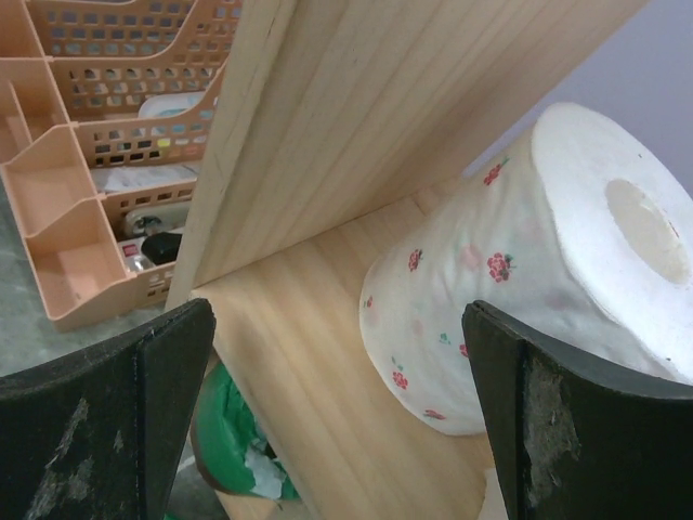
### If the arm was aimed at the green roll at (233, 424) but stopped at the flowered roll at (487, 282), on which side of its target did it miss, left or right?
right

### If you sort the flowered roll at (487, 282) and the green roll at (233, 424) by x ascending, which is at index 0, the green roll at (233, 424) or the flowered roll at (487, 282)?
the green roll

### If the image is read out row by row starting from the top, is the green roll at (233, 424) reached after the flowered roll at (487, 282)?
yes

### A robot must reject the incorrect claim about distance to the camera. Which does it reject: the flowered roll at (487, 282) is nearer or the green roll at (233, 424) is nearer?
the green roll is nearer

### In a depth map coloured red for near and blue for far, would the green roll at (233, 424) be redder than the flowered roll at (487, 282)?
no

### If each object's y is its pixel distance from the top edge of the image, which is nearer zero, the flowered roll at (487, 282) or the green roll at (233, 424)?
the flowered roll

